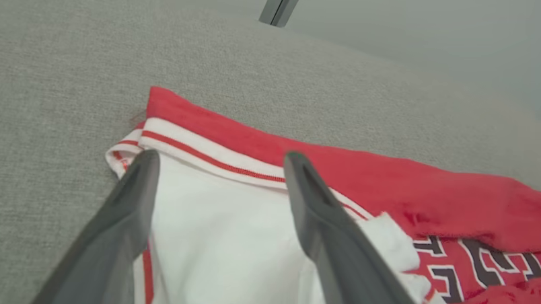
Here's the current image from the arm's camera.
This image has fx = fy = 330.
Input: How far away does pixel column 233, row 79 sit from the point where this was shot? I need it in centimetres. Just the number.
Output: 26.2
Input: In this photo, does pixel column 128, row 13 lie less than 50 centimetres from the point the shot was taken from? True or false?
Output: true
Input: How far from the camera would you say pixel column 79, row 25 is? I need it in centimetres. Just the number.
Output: 23.3
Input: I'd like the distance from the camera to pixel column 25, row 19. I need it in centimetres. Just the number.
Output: 21.4
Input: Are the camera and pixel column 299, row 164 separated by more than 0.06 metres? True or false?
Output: true
